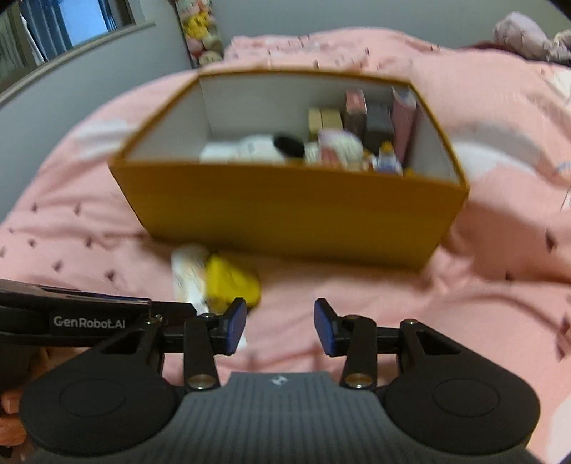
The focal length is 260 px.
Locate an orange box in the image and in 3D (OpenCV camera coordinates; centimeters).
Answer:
(285, 207), at (0.3, -2.5, 20.2)

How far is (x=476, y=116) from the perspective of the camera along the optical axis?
0.222m

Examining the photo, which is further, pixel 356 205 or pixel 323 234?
pixel 323 234

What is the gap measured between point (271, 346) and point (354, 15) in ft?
6.611

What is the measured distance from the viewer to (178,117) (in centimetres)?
29.6

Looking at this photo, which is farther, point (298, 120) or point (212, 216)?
point (298, 120)

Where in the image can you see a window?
[71,25]

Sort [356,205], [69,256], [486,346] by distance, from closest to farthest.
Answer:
[486,346] → [356,205] → [69,256]

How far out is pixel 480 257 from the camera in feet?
0.661

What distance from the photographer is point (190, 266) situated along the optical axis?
0.819 feet

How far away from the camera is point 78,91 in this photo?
883 millimetres

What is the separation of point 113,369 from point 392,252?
22.4 cm

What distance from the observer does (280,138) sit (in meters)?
0.256

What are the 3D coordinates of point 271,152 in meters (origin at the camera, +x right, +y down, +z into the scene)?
(-0.010, -0.085, 0.252)

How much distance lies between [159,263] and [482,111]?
40.0 cm

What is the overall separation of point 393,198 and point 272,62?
39.4cm

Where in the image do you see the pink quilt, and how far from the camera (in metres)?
[392, 303], 0.213 metres

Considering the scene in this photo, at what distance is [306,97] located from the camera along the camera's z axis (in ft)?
1.064

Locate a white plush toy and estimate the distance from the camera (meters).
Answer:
(264, 146), 0.257 meters

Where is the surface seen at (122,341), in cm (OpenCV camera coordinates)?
(-5.2, 3.3, 7.2)

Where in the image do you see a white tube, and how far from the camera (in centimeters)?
(187, 275), 24.3 centimeters

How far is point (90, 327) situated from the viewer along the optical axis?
0.277 feet
